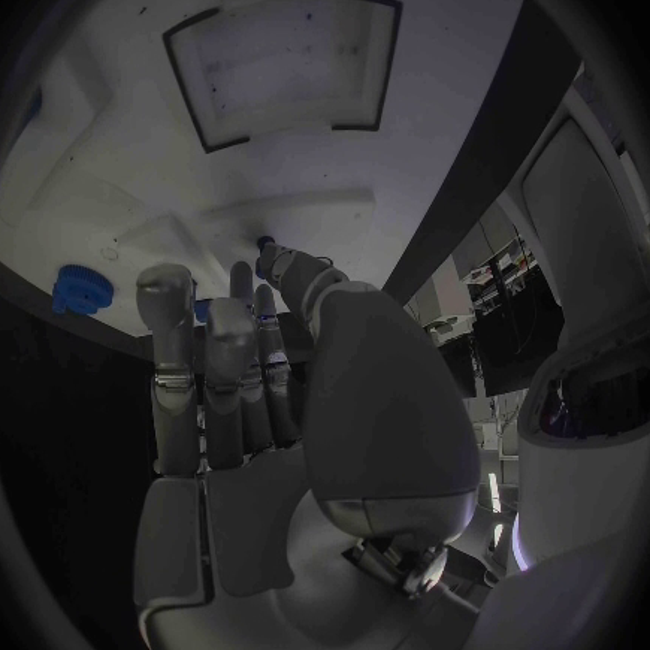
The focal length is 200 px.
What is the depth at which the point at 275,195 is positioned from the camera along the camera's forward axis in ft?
0.343

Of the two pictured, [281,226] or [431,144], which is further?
[281,226]

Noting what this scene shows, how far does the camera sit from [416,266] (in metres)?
0.213

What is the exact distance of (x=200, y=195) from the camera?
90 millimetres

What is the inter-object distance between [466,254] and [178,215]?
1142 mm

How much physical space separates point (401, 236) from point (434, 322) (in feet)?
4.523

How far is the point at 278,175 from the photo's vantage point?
95 mm

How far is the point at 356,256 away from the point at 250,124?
125 mm

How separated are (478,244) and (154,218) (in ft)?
3.678

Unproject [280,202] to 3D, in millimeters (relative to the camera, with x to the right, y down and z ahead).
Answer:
(-25, -57, 107)

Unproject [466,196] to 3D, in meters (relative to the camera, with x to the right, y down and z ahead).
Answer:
(0.112, -0.080, 0.124)

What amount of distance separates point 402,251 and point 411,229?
29 millimetres

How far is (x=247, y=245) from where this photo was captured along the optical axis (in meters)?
0.129

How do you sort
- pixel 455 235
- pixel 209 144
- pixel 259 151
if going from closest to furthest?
pixel 209 144, pixel 259 151, pixel 455 235

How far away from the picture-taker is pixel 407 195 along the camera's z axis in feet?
0.393

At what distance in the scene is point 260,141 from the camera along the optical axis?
0.076 m

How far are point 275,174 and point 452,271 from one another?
1.713 metres

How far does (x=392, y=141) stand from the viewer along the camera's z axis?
8.6cm

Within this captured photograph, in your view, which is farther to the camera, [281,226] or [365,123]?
[281,226]

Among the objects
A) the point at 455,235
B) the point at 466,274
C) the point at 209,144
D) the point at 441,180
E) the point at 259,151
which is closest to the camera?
the point at 209,144

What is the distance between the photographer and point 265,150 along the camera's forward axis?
8.1 cm

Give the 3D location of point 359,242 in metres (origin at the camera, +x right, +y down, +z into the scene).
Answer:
(0.027, -0.051, 0.152)

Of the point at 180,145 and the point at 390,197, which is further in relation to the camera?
the point at 390,197
